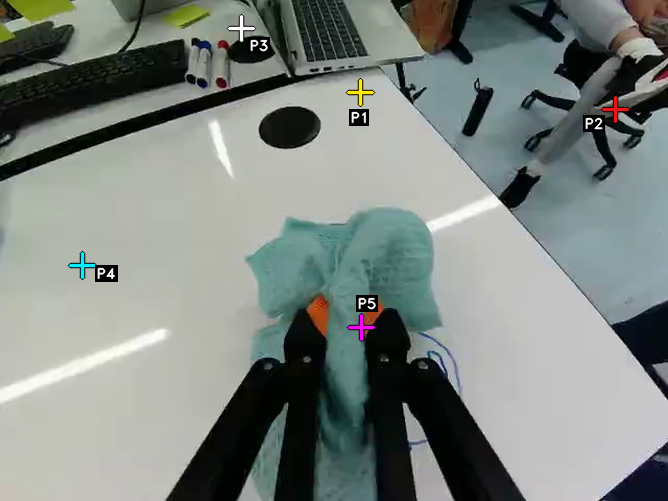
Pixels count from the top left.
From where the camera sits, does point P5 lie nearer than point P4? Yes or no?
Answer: Yes
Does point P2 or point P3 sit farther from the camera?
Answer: Point P2
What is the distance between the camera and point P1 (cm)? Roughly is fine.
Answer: About 40 cm
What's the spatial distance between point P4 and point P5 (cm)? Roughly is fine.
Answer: About 34 cm
